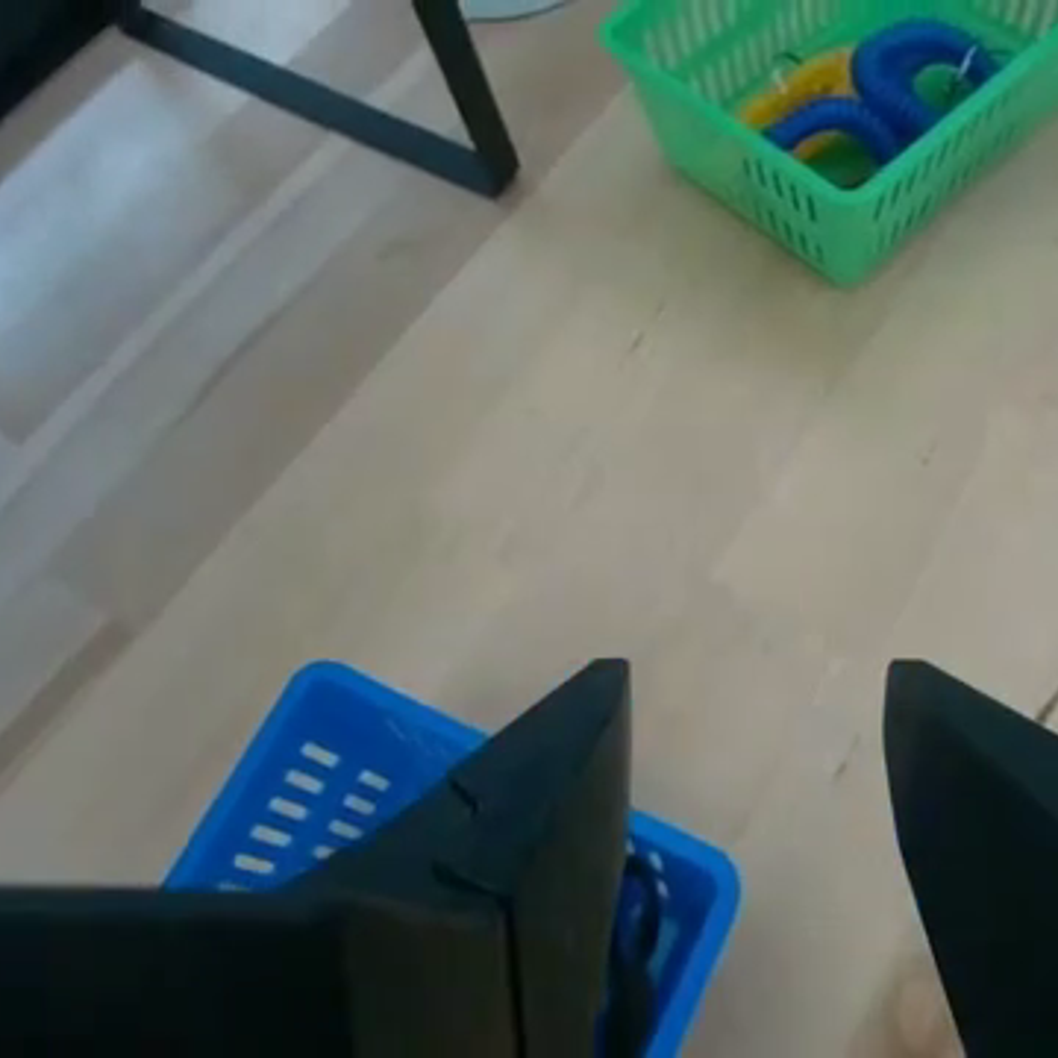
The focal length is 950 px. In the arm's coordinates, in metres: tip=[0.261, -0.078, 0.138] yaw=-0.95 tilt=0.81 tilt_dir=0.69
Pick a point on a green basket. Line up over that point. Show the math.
Green basket: at (862, 119)
Going straight down, the gripper lands at: (756, 874)
Gap right in the image: about 0.043 m
Gap up in the image: about 0.217 m
Image right, in the arm's axes = (cos(yaw), sin(yaw)) = (cos(-0.95), sin(-0.95)) = (0.582, -0.813)
Image up, in the arm's axes = (-sin(yaw), cos(yaw)) = (0.813, 0.582)
Move = gap right * image right + gap up * image up = 0.043 * (0.582, -0.813) + 0.217 * (0.813, 0.582) = (0.201, 0.091) m
New position = tip + move = (0.261, -0.078) + (0.201, 0.091) = (0.462, 0.013) m
Length of the move = sqrt(0.201^2 + 0.091^2) = 0.221 m
Already lined up (within 0.02 m)? 0.221 >= 0.02, so no
